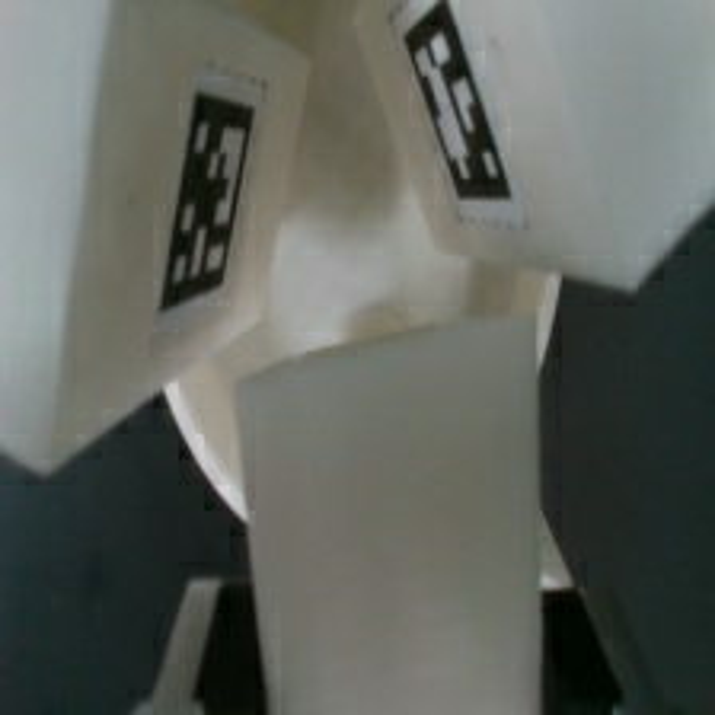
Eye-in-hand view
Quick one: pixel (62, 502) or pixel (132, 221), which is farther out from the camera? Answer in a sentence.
It's pixel (62, 502).
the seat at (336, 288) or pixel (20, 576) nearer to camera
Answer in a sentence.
It looks like the seat at (336, 288) is nearer.
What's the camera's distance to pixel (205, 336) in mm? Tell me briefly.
91 millimetres or so.
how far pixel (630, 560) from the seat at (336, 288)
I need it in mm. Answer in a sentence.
It's about 111 millimetres.
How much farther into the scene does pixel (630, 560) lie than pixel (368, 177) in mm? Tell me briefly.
Close to 32 millimetres.
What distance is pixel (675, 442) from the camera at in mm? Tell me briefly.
161 millimetres.
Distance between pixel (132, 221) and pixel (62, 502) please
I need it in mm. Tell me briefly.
Straight line: 126 millimetres.
